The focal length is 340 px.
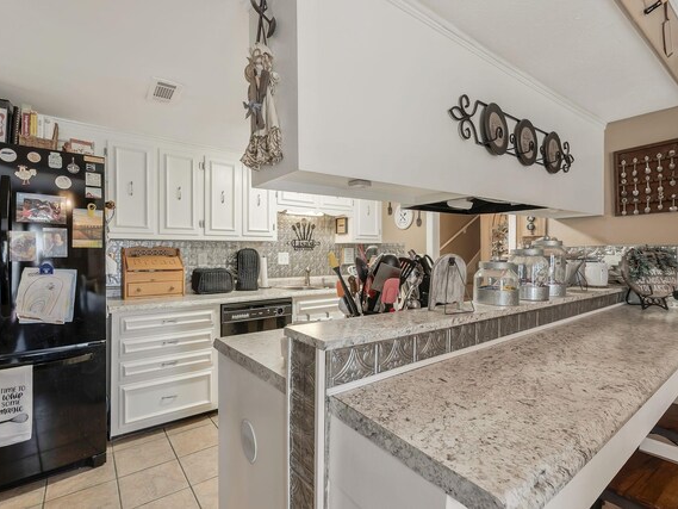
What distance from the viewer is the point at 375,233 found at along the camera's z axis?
13.4ft

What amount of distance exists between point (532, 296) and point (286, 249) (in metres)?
2.60

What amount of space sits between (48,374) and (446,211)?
246 cm

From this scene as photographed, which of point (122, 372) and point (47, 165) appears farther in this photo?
point (122, 372)

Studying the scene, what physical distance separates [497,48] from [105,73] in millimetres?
1982

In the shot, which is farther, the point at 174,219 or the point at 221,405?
the point at 174,219

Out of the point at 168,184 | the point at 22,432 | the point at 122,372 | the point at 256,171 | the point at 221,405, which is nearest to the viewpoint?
the point at 256,171

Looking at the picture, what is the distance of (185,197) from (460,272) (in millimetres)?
2445

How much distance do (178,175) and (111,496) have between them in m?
2.22

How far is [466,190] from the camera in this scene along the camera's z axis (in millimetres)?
1434

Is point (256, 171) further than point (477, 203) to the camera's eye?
No

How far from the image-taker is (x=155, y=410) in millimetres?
2374

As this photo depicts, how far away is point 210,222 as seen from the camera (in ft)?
9.72

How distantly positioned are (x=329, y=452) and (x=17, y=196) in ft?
6.86

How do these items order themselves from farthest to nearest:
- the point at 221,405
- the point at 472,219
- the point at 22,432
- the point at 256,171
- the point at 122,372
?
1. the point at 472,219
2. the point at 122,372
3. the point at 22,432
4. the point at 221,405
5. the point at 256,171

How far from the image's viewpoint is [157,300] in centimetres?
245

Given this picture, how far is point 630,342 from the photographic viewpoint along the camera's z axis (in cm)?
141

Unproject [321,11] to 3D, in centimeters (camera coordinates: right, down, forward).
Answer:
(-5, -70, 97)

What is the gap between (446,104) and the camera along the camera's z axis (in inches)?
53.1

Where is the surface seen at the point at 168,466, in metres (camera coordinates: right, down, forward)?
(-1.05, 1.30, 2.04)

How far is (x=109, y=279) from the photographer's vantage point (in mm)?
2683

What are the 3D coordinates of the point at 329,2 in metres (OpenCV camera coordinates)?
(-0.03, -0.74, 1.00)

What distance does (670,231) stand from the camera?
89.0 inches
